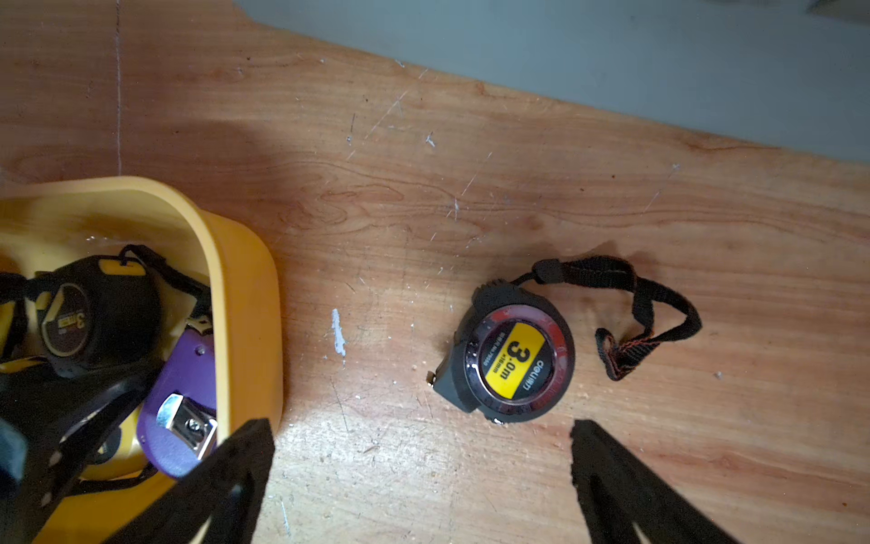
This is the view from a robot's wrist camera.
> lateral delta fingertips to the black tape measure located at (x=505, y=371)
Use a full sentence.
In the left-right direction, the black tape measure located at (x=505, y=371) is displaced from the claw by 37 mm to the right.
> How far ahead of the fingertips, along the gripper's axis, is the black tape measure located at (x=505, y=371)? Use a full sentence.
The forward distance from the fingertips along the gripper's axis to the black tape measure located at (x=505, y=371) is 48 mm.
